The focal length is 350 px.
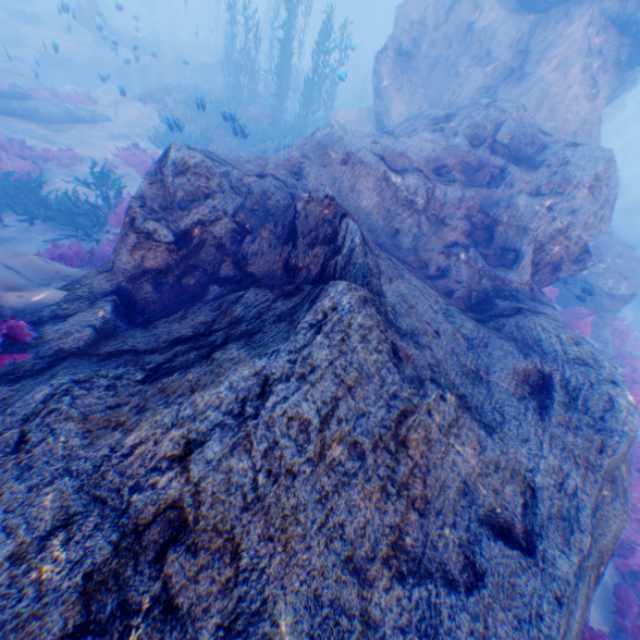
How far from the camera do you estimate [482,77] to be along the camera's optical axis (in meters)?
13.4

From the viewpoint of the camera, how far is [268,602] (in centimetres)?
238

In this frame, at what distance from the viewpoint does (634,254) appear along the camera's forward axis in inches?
459

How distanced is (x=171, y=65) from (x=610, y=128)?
40.1m

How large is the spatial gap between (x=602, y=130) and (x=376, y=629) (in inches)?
1582

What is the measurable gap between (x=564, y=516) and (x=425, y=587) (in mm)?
1747

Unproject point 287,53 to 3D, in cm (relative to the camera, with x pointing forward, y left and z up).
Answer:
(1736, 163, 1359)

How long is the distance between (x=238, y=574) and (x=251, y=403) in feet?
3.78

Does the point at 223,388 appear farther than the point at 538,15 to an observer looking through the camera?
No

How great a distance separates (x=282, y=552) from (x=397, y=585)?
0.93m

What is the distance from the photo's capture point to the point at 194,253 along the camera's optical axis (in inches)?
215

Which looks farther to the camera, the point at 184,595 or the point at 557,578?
the point at 557,578

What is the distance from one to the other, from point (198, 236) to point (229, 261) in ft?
1.94

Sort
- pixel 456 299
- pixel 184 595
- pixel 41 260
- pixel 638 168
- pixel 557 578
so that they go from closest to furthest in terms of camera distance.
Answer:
pixel 184 595 < pixel 557 578 < pixel 41 260 < pixel 456 299 < pixel 638 168

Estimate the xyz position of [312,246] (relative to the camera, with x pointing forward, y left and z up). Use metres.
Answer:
(4.78, 0.10, 1.02)

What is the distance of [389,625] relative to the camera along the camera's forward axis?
8.32 feet

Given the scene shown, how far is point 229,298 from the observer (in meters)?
4.72

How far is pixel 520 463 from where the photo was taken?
3658mm

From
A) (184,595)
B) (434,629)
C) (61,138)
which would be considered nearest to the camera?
(184,595)

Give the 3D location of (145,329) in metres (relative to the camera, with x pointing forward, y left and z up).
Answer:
(4.26, 2.13, -0.11)

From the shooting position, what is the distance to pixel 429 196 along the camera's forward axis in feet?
25.1

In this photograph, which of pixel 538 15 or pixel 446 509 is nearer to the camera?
pixel 446 509

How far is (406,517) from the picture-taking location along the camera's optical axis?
2.93 m
